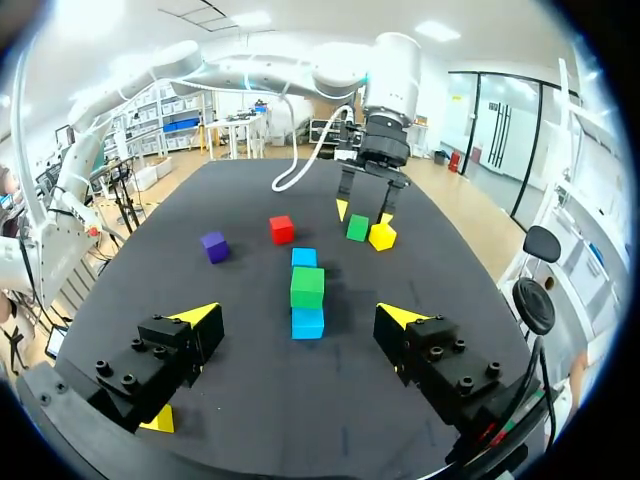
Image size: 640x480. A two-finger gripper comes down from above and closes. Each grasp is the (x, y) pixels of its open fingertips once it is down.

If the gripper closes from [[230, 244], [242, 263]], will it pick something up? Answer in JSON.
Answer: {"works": false, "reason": "finger_hits_object"}

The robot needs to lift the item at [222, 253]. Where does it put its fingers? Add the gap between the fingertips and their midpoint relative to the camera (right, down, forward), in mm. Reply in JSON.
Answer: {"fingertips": [[200, 258], [231, 244]], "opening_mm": 53, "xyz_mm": [-133, 27, 290]}

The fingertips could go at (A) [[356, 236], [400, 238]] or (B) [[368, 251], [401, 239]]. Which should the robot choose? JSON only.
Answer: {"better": "B", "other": "blocked"}

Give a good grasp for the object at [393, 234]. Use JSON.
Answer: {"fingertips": [[364, 243], [398, 241]]}

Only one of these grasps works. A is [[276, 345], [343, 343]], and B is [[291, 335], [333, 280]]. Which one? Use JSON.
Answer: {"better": "B", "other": "misses"}

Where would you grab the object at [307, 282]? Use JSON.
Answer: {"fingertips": [[280, 305], [332, 305]]}

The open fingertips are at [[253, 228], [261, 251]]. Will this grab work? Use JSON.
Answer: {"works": false, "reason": "misses"}

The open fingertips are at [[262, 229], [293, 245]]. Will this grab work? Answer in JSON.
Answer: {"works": true}

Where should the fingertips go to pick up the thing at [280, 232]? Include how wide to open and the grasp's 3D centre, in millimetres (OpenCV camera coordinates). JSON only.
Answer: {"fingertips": [[264, 237], [296, 230]], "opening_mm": 53, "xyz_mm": [-40, 2, 332]}

